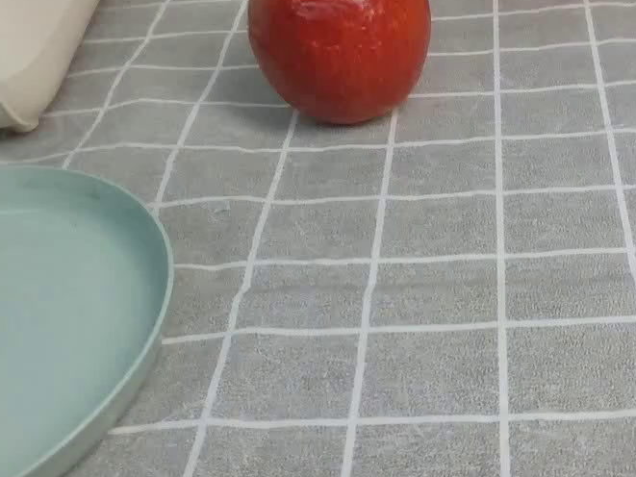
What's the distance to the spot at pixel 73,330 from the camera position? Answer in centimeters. 32.8
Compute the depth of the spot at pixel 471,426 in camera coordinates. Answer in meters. 0.263
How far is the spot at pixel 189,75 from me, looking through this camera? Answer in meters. 0.471
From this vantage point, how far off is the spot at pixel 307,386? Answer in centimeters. 28.9
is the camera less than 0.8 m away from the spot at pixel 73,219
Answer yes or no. yes
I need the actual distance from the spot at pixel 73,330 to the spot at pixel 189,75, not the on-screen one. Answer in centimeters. 18.6
